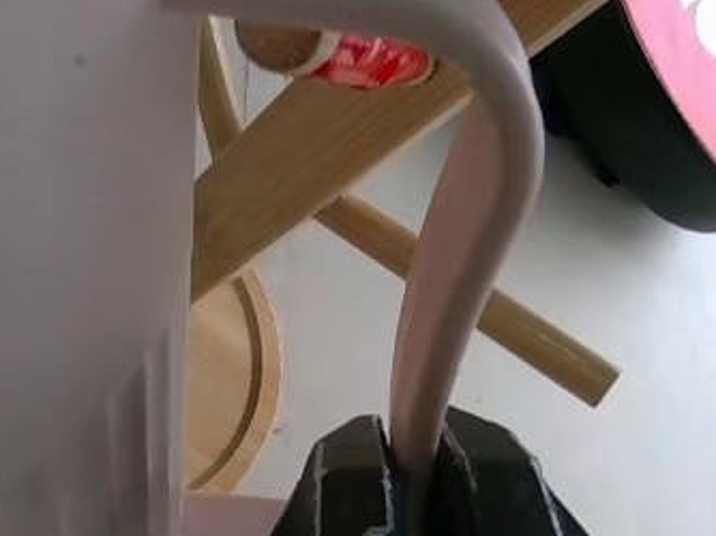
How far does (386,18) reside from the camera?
62mm

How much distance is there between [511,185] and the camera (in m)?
0.067

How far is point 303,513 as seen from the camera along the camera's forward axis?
0.242ft

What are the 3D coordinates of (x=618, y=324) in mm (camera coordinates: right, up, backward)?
(127, -28, -417)

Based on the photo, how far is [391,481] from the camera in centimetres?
7.8

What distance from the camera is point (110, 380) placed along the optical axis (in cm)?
7.5

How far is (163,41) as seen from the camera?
0.219 feet

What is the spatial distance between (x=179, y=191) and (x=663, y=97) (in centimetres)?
32.0

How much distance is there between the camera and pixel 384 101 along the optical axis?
13.2 centimetres

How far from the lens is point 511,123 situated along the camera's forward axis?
6.6 centimetres

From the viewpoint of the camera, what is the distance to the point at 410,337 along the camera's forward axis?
8.3 cm

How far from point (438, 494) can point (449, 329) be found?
1.8 cm

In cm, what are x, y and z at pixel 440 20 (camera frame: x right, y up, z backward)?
(0.6, 1.8, -6.2)

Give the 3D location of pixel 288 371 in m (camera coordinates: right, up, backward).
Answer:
(-0.023, -0.034, -0.269)
